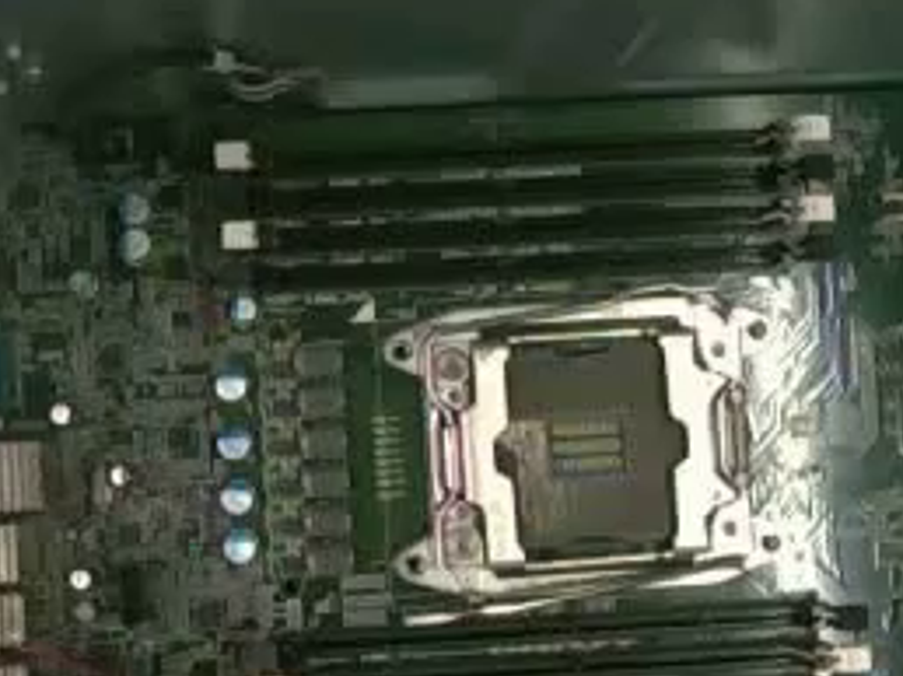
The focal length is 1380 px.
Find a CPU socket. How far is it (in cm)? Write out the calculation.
Position in the image: (586, 422)
Edge pixels: (430, 452), (748, 436)
Span in pixels = √((748 − 430)² + (452 − 436)²) = 318 px
Real span ≈ 8.3 cm
Distance = focal length × real span ÷ span in pixels = 1380 × 8.3 ÷ 318 = 36.0 cm
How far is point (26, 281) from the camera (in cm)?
36.0
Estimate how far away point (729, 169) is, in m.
0.361
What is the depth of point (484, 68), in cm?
32.2
